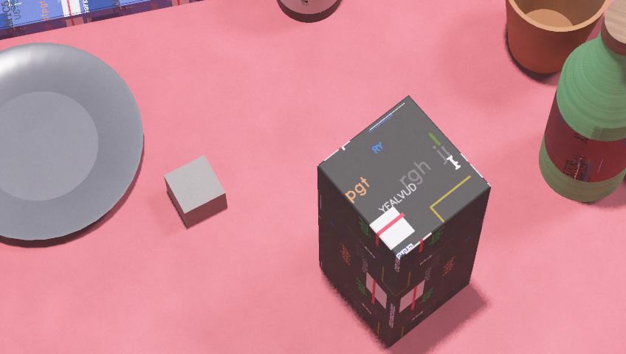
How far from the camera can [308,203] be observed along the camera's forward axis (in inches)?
52.96

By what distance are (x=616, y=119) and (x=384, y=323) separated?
7.88 inches

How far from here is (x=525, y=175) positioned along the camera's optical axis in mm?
1351

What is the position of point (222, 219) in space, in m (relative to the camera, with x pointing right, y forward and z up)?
(-0.061, 1.342, -0.028)

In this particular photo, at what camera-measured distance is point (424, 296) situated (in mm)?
1255

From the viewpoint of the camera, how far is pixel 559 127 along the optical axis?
1259mm

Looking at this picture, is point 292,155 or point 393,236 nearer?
point 393,236

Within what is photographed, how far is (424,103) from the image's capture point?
1.369 m

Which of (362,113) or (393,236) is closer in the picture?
(393,236)

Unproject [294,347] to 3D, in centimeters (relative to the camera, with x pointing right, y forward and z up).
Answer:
(-1.2, 131.1, -11.2)

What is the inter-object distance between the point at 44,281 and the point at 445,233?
1.015 ft

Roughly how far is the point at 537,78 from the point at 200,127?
23.3 cm

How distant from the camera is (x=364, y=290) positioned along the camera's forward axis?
1.261m

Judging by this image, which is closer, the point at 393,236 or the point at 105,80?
the point at 393,236

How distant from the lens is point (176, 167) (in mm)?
1355

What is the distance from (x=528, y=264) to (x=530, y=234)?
0.021 meters

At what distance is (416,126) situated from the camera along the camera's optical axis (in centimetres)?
115.4
